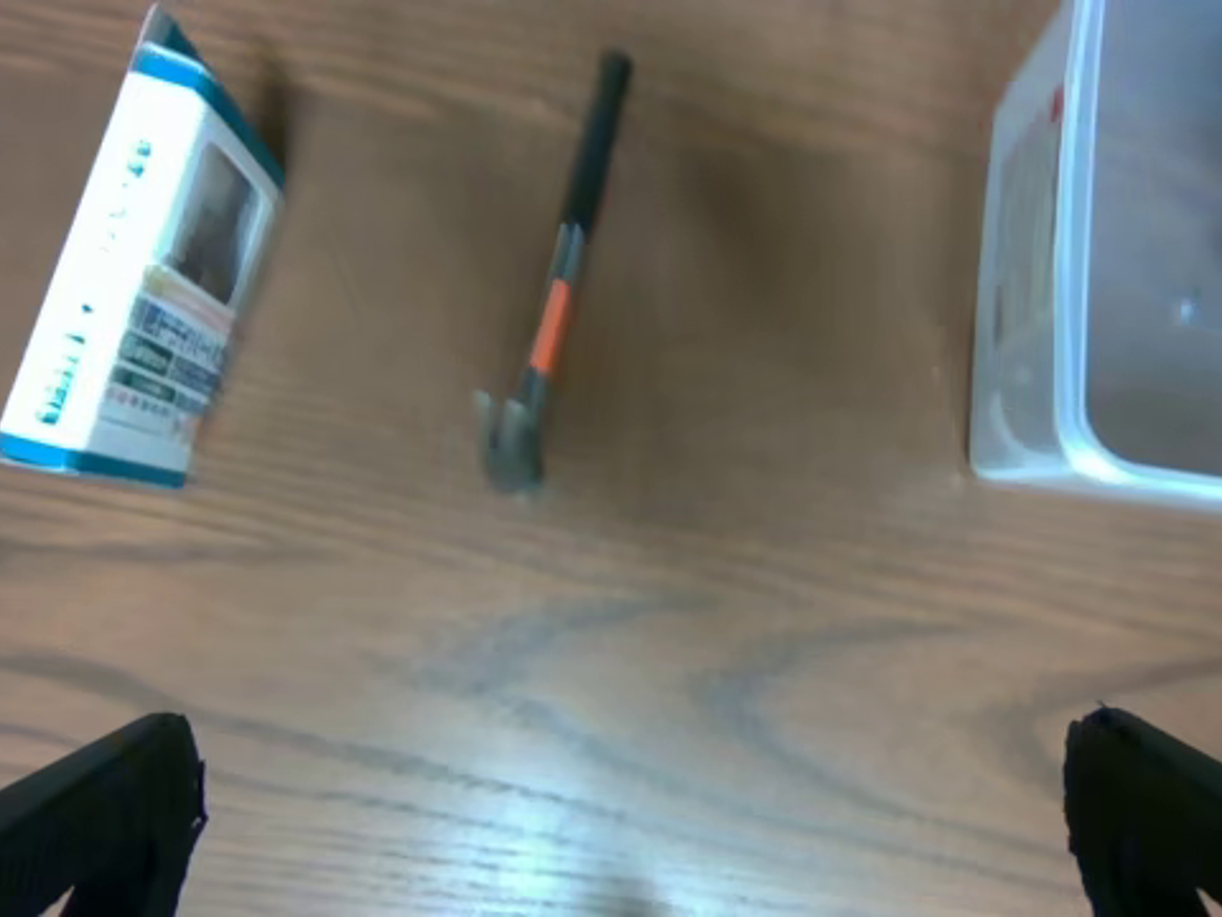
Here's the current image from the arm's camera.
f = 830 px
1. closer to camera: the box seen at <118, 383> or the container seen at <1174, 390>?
box
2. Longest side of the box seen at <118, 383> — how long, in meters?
0.132
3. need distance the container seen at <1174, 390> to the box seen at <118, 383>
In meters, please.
0.382
